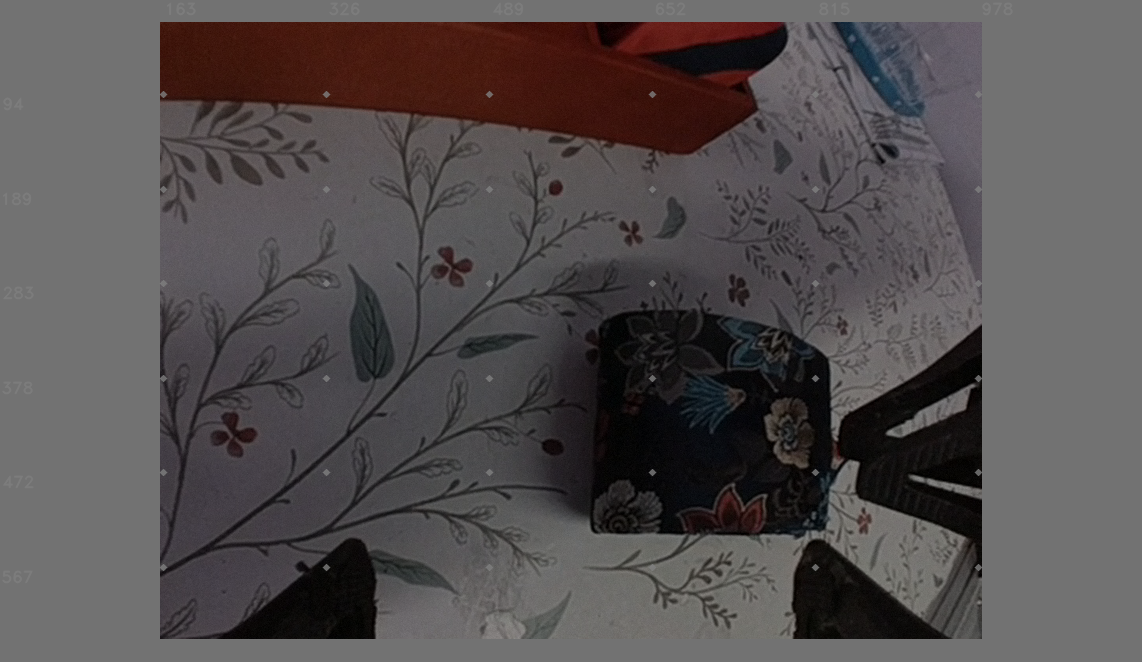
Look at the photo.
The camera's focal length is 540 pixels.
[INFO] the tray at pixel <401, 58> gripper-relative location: left 5.7 cm, then up 9.1 cm, then forward 10.3 cm
